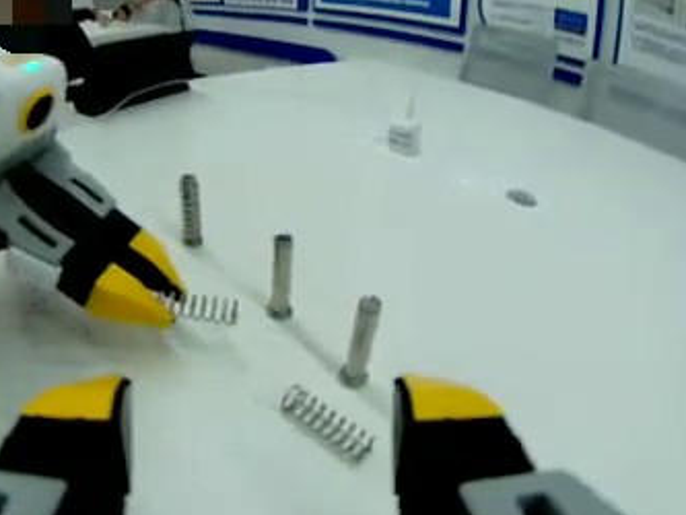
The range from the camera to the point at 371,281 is 31.8 centimeters.
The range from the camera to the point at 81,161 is 43.1 centimeters.
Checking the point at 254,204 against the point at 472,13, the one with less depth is the point at 254,204.
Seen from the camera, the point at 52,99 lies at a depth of 17.7 centimeters.
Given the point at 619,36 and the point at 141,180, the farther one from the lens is the point at 619,36.
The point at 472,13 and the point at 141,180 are 215.1 centimeters apart.
